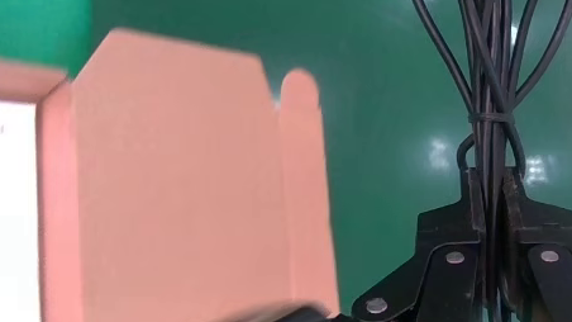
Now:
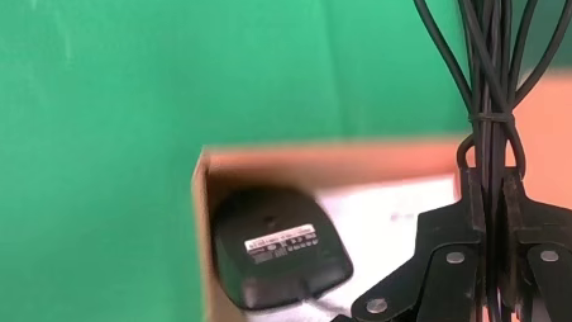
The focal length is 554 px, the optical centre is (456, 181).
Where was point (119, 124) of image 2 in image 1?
out of view
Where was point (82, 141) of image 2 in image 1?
out of view
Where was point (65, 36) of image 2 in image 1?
out of view
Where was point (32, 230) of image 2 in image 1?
out of view
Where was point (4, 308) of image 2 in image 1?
out of view
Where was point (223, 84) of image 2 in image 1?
out of view
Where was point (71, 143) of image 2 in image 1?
out of view
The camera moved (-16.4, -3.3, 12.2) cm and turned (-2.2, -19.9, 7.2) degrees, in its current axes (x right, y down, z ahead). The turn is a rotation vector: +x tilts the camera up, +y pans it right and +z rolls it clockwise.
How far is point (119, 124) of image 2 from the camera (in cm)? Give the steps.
Same point in image 1: out of view, so can't triangulate
Depth: about 30.0 cm
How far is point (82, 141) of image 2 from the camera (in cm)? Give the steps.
Same point in image 1: out of view, so can't triangulate
Depth: about 28.8 cm
